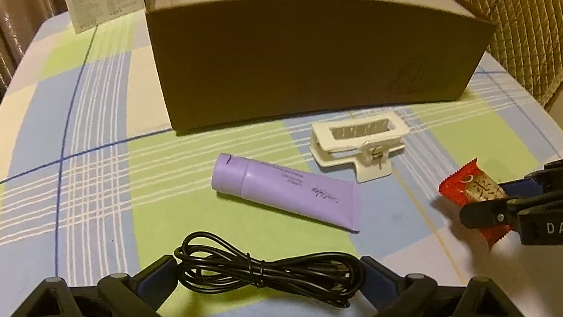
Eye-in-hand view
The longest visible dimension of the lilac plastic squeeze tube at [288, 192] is 11.0 centimetres.
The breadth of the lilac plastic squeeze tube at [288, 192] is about 3.0 centimetres.
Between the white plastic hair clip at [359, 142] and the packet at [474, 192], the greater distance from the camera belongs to the white plastic hair clip.
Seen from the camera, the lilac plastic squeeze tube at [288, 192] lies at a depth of 20.8 centimetres.
